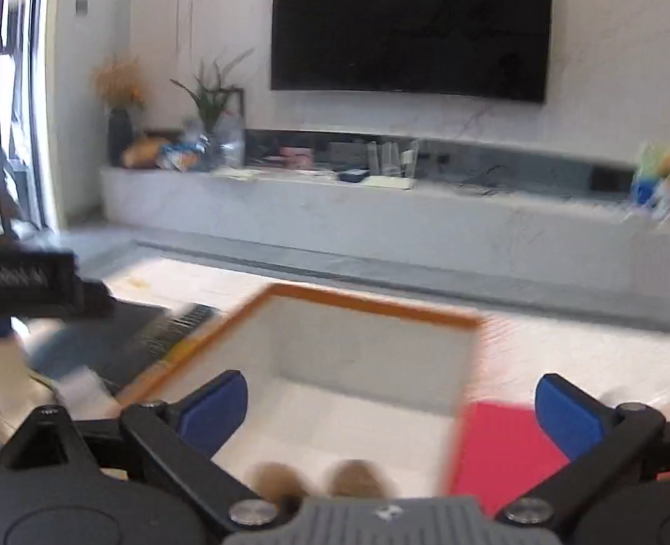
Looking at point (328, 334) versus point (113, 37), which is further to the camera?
point (113, 37)

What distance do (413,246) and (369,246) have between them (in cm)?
18.1

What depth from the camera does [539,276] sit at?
162.5 centimetres

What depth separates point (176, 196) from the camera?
84.06 inches

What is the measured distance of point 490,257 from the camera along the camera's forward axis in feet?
5.493

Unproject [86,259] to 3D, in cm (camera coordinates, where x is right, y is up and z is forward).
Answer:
(-115.0, 5.6, 192.7)

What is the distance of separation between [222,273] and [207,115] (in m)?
1.494

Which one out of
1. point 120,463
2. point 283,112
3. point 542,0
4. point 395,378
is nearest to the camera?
point 120,463

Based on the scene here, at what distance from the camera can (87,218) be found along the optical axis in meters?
2.386

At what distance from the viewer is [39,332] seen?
1.769 feet

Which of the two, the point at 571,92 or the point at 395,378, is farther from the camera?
the point at 571,92

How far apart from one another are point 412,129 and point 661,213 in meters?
1.075

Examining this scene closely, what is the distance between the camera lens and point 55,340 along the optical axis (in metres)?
0.525

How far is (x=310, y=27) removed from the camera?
174.8 cm

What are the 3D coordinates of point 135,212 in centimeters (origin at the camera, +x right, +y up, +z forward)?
(-105.5, 30.8, 228.3)

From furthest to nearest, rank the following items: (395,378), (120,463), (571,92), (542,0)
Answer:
(571,92) > (542,0) > (395,378) > (120,463)

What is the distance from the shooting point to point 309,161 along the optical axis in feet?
6.787

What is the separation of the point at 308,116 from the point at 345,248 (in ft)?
2.058

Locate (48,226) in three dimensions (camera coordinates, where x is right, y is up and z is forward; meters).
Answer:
(-1.632, 0.246, 2.265)

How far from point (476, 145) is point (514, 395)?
59.63 inches

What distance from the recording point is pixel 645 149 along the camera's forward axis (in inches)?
58.83

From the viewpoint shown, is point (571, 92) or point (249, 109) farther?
point (249, 109)

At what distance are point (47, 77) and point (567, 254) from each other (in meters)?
2.568
